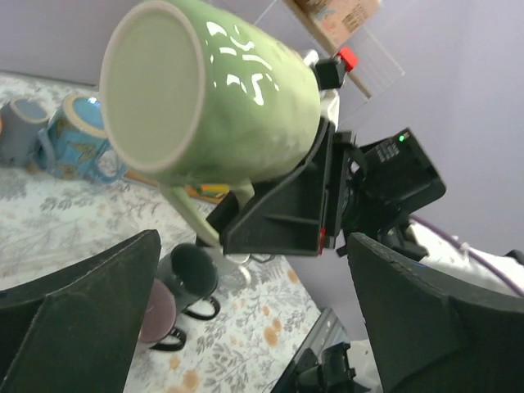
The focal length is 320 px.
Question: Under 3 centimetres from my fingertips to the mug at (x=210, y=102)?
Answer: no

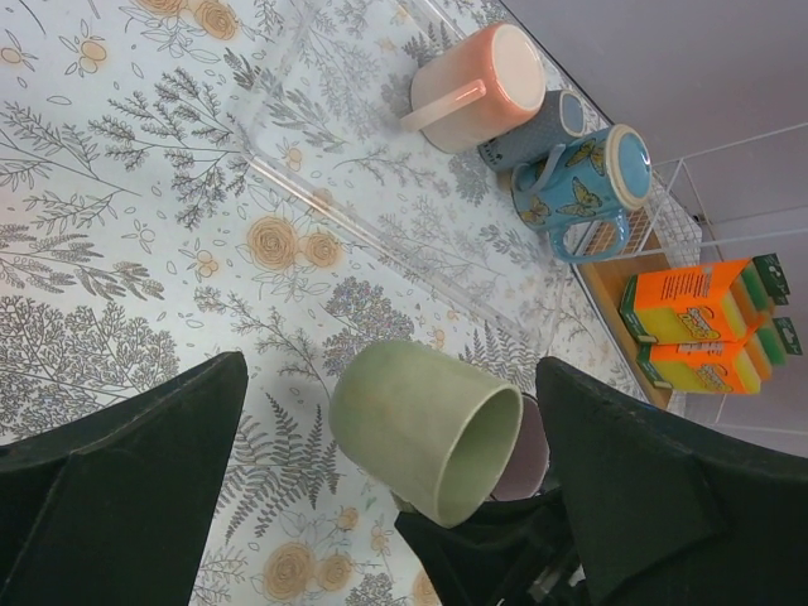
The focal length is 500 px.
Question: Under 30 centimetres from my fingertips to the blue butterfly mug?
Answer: no

